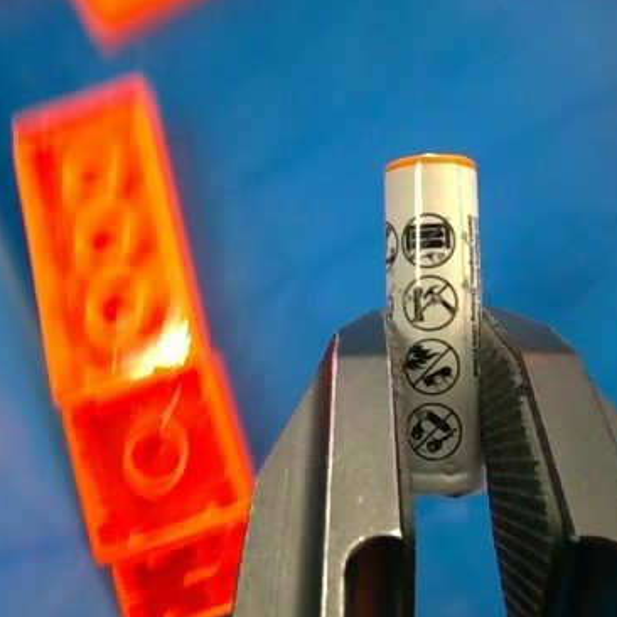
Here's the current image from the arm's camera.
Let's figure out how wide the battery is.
0.012 m
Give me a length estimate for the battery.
0.049 m
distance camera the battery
0.097 m
